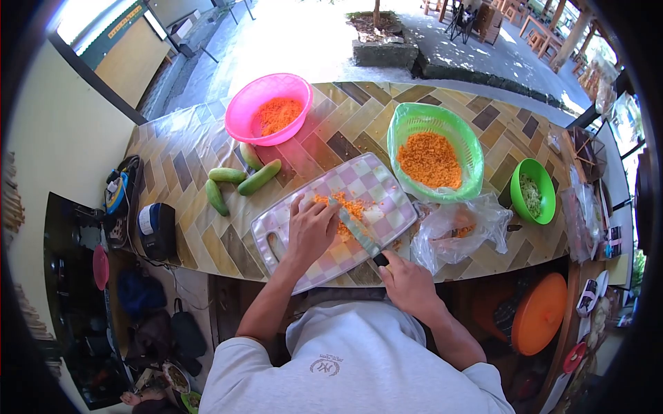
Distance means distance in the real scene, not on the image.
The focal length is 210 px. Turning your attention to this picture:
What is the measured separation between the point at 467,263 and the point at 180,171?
0.90 m

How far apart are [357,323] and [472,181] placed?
35.8cm

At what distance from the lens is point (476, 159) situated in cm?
38.9

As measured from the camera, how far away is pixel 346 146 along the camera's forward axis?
545mm

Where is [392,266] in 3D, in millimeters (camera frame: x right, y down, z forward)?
(111, 114, 349)

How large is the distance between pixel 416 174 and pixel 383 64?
6.641ft

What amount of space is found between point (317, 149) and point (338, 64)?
193.7 centimetres

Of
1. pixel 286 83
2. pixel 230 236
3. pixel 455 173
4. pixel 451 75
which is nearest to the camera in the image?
pixel 455 173

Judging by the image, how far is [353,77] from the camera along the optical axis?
6.321 feet

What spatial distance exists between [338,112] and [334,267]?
41.9 cm

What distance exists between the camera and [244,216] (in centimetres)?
51.3

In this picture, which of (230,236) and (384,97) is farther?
(384,97)

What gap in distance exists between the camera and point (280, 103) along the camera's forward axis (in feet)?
1.96

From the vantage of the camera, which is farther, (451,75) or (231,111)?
(451,75)

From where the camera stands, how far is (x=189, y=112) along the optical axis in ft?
2.16

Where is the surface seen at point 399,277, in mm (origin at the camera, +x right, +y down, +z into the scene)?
(116, 127, 324)

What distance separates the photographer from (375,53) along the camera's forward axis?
1731 mm

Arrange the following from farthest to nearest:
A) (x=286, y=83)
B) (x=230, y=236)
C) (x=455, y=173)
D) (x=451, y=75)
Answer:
(x=451, y=75) → (x=286, y=83) → (x=230, y=236) → (x=455, y=173)

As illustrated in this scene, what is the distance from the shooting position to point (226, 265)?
0.48m

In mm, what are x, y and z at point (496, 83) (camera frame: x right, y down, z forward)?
(2273, -1609, 1867)

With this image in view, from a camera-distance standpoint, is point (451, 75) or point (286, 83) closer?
point (286, 83)

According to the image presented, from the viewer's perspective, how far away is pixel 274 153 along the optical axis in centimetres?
55.7

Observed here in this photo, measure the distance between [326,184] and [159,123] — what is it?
32.93 inches
